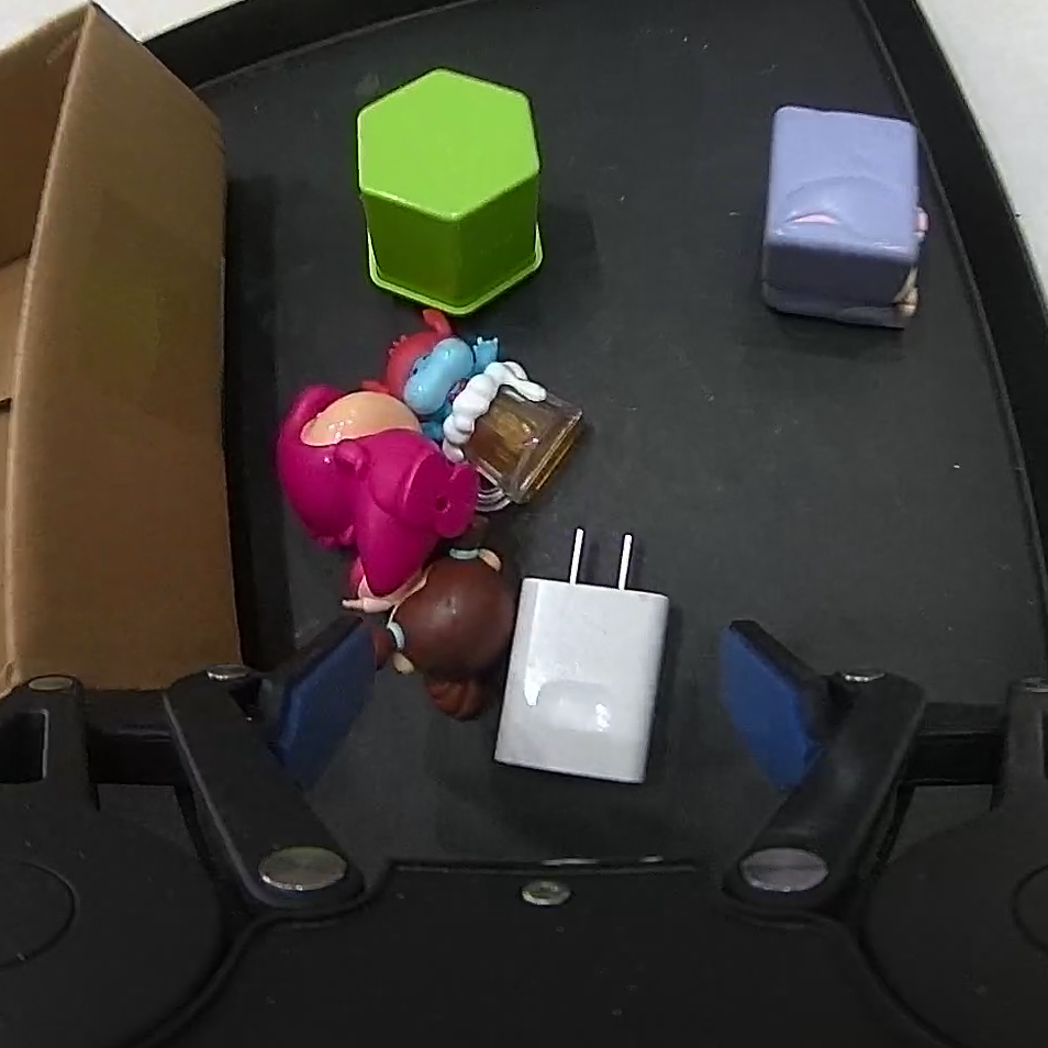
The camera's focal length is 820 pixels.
Operator: To grasp the green block, what opening width is needed? Tell me briefly.
Robot: The estimated width of the green block is 4.5 cm.
Operator: How much is the distance from the tray at pixel (885, 498) to the green block at pixel (446, 151)? Use a full sentence.
Robot: As the crow flies, the tray at pixel (885, 498) to the green block at pixel (446, 151) is 14.7 cm.
